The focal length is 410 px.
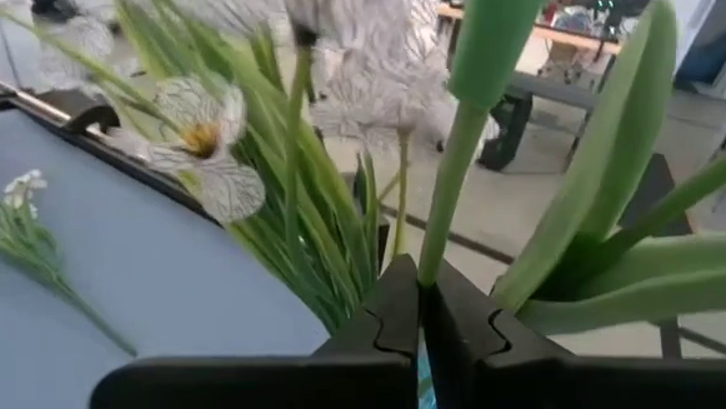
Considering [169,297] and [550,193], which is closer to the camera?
[169,297]

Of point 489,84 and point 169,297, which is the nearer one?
point 489,84

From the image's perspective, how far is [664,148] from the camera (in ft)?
10.662

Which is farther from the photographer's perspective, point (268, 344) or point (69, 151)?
point (69, 151)

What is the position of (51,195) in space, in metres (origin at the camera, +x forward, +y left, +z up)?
(0.461, 0.345, 0.010)

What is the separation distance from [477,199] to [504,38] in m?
2.344

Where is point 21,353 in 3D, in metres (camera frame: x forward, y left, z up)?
(0.303, 0.248, -0.108)

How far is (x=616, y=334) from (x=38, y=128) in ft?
6.123

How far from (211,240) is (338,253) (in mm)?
344

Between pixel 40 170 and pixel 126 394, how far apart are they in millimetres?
594

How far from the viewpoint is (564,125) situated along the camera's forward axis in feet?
10.479

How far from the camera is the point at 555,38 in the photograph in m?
2.365

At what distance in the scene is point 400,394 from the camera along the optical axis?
1.35 inches

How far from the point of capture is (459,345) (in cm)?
6.6

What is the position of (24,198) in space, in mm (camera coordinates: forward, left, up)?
(447, 363, 7)

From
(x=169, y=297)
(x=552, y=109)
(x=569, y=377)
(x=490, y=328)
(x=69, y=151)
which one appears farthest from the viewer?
(x=552, y=109)

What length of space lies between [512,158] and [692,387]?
117.81 inches

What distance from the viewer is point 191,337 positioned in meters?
0.329

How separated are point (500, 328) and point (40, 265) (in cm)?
44.0

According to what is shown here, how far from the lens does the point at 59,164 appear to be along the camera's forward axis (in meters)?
0.515

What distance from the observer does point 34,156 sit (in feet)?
1.718

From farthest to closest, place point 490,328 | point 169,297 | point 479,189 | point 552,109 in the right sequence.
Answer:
point 552,109
point 479,189
point 169,297
point 490,328

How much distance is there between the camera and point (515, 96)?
2.447 meters
